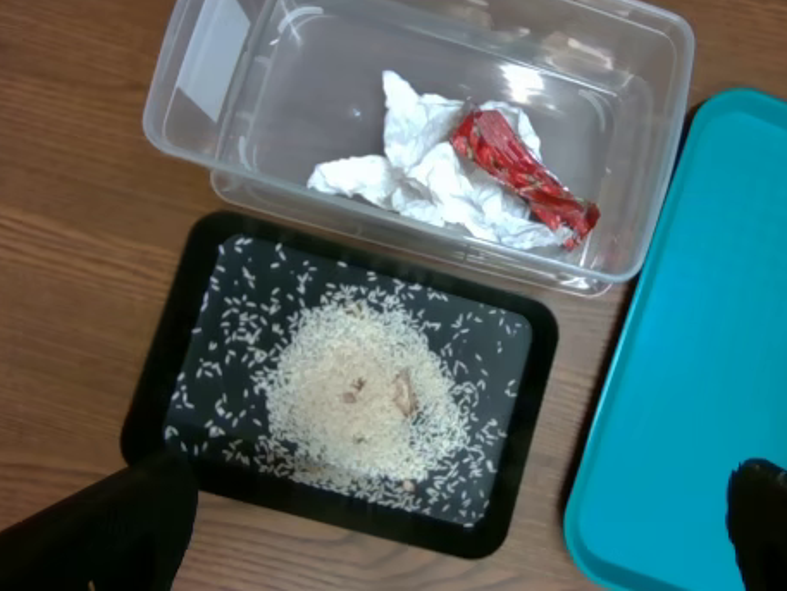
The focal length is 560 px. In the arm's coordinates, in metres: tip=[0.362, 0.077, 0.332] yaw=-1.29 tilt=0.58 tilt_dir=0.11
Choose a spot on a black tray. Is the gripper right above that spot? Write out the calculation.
Black tray: pixel (500, 333)
Spot straight below the gripper: (414, 375)
Offset right in the image: about 0.065 m
Offset up in the image: about 0.032 m
Image right, in the arm's axes = (cos(yaw), sin(yaw)) = (cos(-1.29), sin(-1.29)) = (0.277, -0.961)
Image up, in the arm's axes = (-sin(yaw), cos(yaw)) = (0.961, 0.277)
Move = offset right * image right + offset up * image up = 0.065 * (0.277, -0.961) + 0.032 * (0.961, 0.277) = (0.049, -0.054) m
New position = tip + move = (0.362, 0.077) + (0.049, -0.054) = (0.411, 0.023) m
Length of the move = sqrt(0.049^2 + (-0.054)^2) = 0.073 m
Lined up (within 0.02 m)? 0.073 >= 0.02, so no
